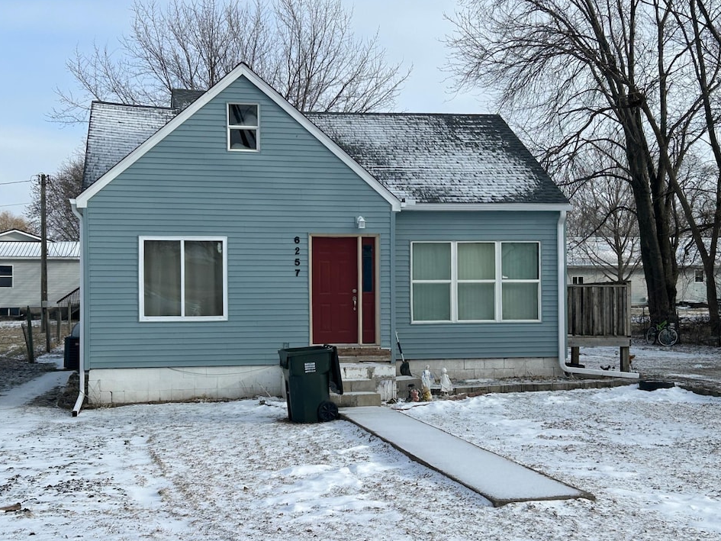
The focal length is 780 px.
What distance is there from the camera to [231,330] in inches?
517

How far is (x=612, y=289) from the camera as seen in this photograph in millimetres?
14718

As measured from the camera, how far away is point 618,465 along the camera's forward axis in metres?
8.17

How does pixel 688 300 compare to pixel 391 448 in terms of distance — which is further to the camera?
pixel 688 300

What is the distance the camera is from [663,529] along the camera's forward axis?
5.89m

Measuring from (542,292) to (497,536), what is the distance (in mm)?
9552

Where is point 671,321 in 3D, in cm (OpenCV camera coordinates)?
(968, 159, 2432)

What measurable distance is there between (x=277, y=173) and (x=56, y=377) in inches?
310

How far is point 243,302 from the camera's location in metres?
13.2

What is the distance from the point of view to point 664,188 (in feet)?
85.5

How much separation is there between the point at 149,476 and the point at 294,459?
1.52 m

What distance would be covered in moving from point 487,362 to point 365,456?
6.61 meters

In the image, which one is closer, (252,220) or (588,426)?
(588,426)

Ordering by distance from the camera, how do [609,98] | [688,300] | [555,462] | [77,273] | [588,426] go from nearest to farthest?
[555,462] < [588,426] < [609,98] < [77,273] < [688,300]

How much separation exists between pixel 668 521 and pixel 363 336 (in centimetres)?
823

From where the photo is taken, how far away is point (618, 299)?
14.6 m

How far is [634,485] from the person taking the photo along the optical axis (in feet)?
23.8

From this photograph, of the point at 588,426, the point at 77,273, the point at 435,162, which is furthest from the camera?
the point at 77,273

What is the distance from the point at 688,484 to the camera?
731cm

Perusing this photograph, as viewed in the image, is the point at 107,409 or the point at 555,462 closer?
the point at 555,462

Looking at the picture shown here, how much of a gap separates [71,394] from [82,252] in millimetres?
2761

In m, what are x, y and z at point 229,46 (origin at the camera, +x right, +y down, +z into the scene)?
(-5.56, -9.46, 33.03)

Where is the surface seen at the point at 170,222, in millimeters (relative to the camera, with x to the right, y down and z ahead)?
(-3165, -801, 12968)
